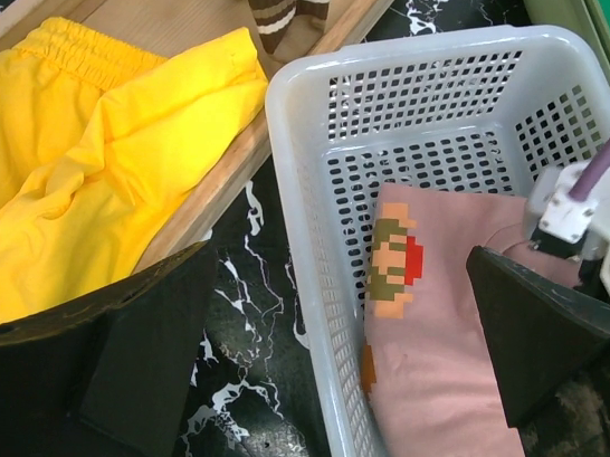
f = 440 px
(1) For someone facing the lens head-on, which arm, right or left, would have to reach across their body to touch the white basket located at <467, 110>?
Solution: right
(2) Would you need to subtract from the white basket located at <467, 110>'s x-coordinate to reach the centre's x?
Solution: yes
